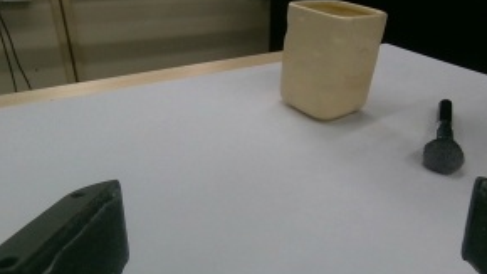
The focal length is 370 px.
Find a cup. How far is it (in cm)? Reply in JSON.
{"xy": [333, 56], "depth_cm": 34.9}
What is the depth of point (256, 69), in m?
0.518
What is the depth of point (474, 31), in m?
0.898
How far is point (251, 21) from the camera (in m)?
1.760
